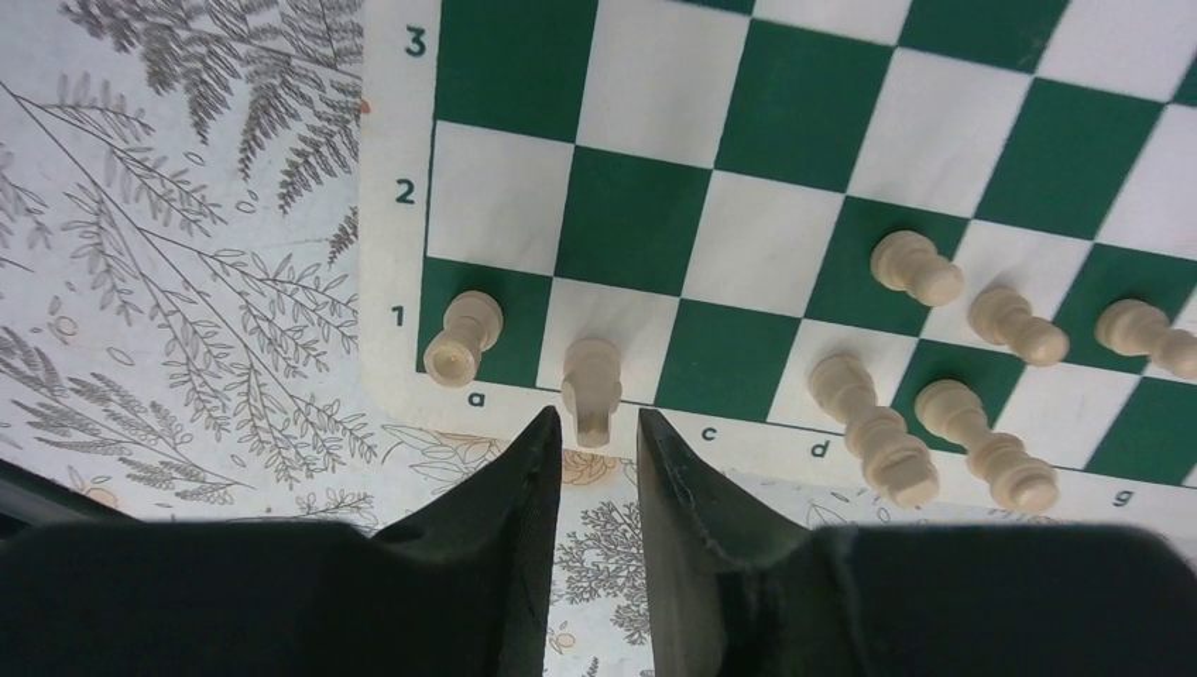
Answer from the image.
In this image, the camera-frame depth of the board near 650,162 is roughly 16 centimeters.
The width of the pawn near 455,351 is 1 centimeter.
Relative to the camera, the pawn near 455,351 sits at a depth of 15 centimeters.
